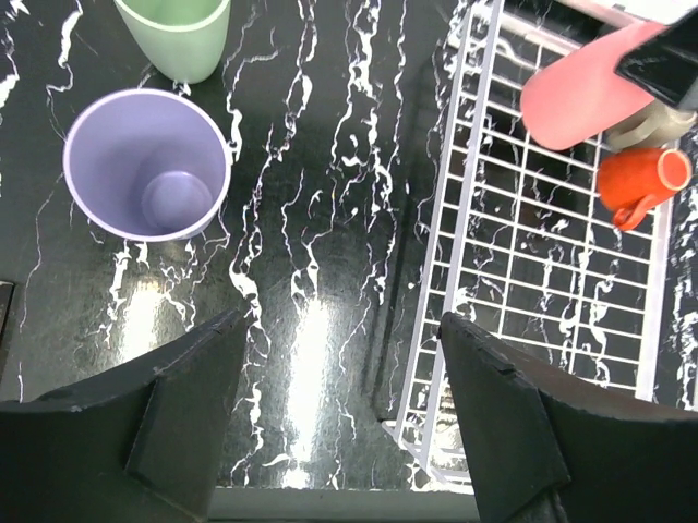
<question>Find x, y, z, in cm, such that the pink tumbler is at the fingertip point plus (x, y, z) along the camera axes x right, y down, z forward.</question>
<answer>(19.0, -15.8, 19.9)</answer>
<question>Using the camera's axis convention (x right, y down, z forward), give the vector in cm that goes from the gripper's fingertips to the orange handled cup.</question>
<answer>(26.8, -9.9, 23.9)</answer>
